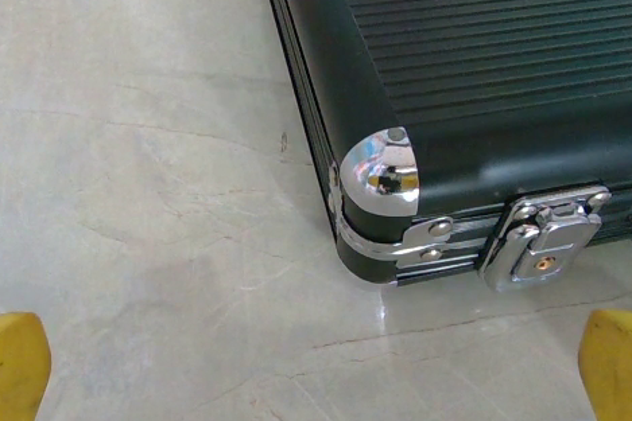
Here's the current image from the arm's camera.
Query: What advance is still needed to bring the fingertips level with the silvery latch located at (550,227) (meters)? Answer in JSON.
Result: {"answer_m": 0.041}
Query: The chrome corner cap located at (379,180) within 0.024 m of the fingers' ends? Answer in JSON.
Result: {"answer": false}
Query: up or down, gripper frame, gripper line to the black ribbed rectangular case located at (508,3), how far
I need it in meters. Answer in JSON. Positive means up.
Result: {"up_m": 0.041}
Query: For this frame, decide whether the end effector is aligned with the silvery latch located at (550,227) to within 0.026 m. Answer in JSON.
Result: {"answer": false}
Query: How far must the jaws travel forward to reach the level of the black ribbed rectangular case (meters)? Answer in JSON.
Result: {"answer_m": 0.092}
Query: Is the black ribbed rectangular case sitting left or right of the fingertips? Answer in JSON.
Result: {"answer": "right"}
